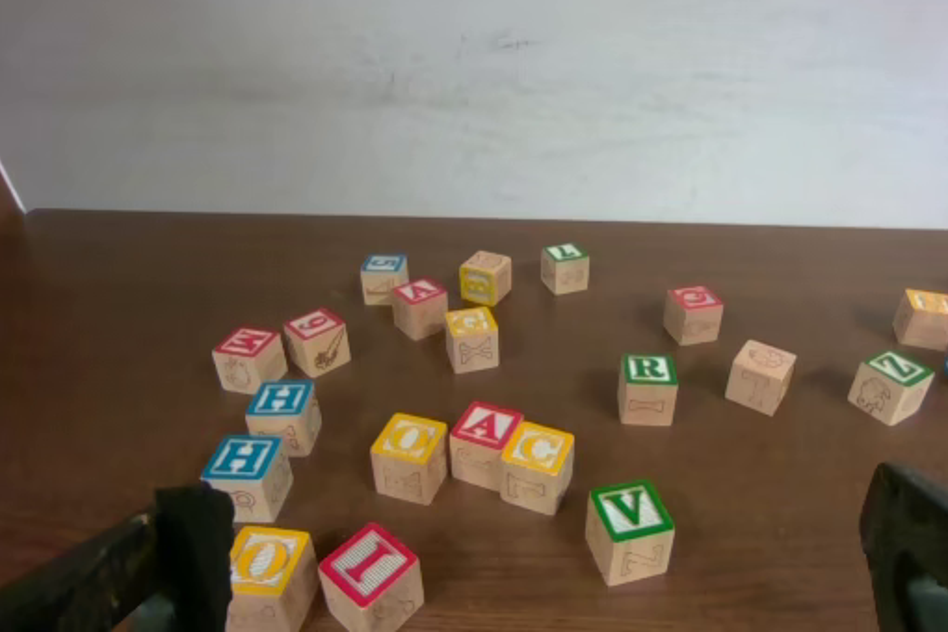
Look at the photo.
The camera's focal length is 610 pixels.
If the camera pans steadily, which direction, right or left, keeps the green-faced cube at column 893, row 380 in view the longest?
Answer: Right
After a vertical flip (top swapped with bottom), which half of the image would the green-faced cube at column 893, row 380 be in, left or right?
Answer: Right
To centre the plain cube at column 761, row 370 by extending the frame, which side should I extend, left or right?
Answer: Right
